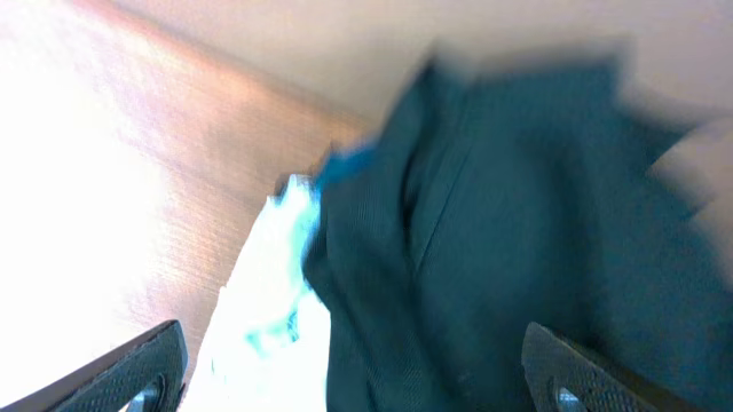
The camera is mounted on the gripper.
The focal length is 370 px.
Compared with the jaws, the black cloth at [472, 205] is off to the right.
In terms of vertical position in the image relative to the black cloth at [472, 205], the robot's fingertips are further down.
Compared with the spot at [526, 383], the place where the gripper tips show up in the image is higher.
